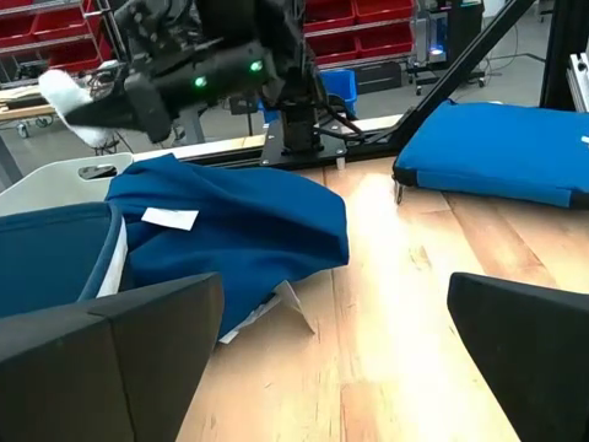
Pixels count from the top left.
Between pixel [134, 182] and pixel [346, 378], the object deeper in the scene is pixel [134, 182].
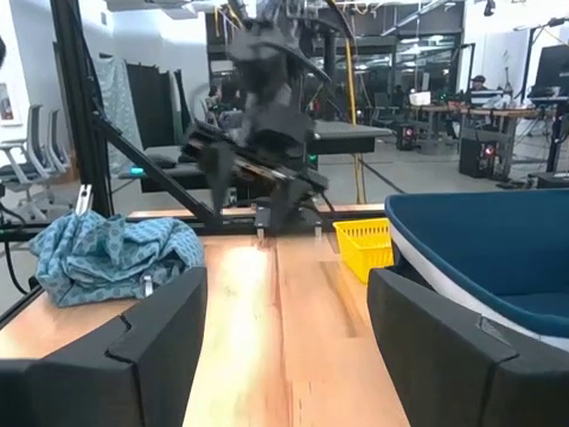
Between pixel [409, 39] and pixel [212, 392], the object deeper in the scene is pixel [409, 39].
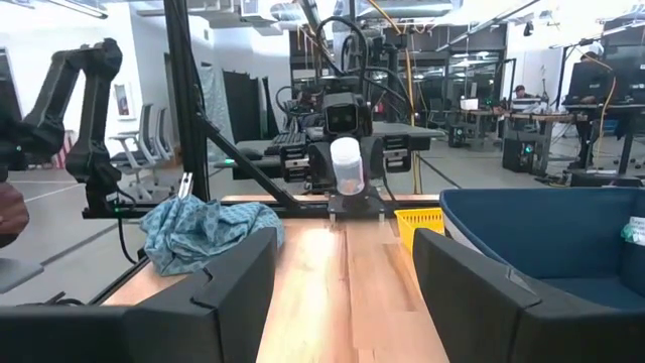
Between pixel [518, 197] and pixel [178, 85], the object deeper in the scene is pixel [178, 85].
